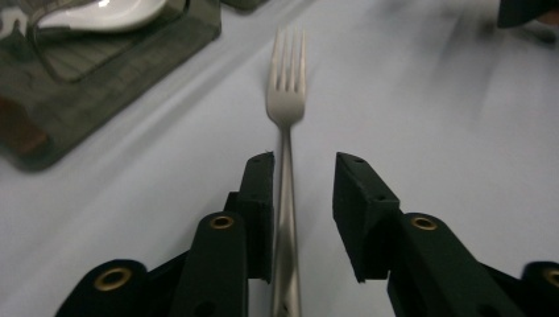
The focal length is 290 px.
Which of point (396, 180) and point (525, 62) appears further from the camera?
point (525, 62)

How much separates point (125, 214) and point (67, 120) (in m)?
0.05

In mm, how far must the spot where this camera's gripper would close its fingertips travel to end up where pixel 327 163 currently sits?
49

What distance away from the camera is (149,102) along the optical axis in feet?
0.55

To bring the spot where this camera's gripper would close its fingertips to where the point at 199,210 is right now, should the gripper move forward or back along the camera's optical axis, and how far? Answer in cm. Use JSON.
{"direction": "forward", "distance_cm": 2.2}

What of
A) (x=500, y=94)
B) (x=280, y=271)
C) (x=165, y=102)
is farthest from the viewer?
(x=500, y=94)

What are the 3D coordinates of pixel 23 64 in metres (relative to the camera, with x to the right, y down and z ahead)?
(-0.096, -0.035, 0.107)

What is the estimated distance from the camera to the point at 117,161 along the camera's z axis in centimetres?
14.5

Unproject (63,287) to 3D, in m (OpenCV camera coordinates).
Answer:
(-0.086, 0.051, 0.113)

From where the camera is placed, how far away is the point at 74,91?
0.13 m

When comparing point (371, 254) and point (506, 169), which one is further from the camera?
point (506, 169)

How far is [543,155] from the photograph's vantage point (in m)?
0.18

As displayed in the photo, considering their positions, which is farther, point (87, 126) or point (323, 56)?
point (323, 56)

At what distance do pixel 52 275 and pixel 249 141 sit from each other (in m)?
0.10

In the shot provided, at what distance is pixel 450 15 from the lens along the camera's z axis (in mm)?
263

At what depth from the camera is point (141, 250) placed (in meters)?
0.12

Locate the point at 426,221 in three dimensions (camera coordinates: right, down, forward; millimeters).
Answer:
(36, 15, 70)

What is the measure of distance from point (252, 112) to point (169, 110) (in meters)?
0.05

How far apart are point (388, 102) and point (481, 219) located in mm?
88

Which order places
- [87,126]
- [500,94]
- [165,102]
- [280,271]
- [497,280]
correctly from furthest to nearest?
[500,94] → [165,102] → [87,126] → [280,271] → [497,280]

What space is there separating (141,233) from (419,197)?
0.14 meters

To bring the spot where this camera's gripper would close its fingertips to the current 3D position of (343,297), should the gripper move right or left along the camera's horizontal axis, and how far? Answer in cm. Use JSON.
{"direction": "right", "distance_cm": 1.8}

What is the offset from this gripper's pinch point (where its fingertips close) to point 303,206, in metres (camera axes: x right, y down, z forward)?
(0.003, 0.017, 0.030)

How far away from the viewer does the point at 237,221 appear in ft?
0.23

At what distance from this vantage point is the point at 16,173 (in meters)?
0.14

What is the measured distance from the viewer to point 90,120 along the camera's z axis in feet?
0.48

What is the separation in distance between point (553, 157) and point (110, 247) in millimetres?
255
